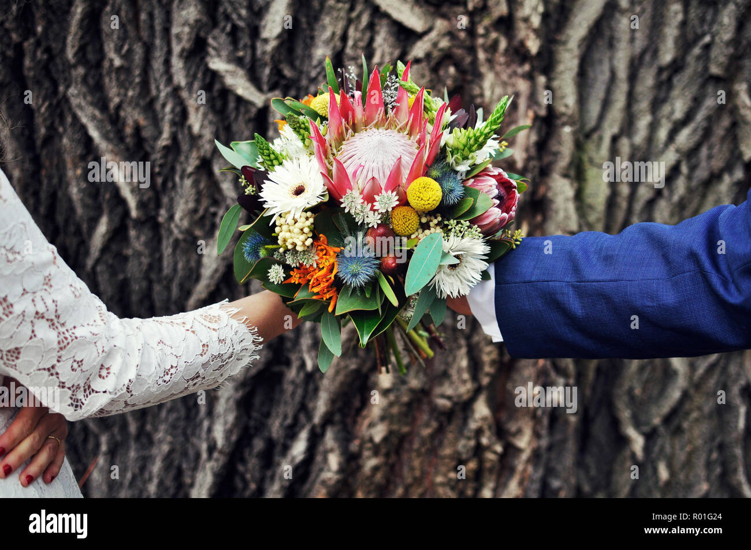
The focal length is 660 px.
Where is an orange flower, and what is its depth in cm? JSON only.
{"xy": [319, 272], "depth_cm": 68.9}
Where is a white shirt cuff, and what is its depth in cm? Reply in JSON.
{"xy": [486, 305], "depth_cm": 77.8}
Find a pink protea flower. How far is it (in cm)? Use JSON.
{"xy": [375, 142], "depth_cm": 69.6}
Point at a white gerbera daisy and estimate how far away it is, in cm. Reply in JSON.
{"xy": [293, 188], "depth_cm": 68.8}
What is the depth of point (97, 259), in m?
1.016
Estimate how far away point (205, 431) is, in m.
1.061
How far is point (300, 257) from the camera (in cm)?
70.4
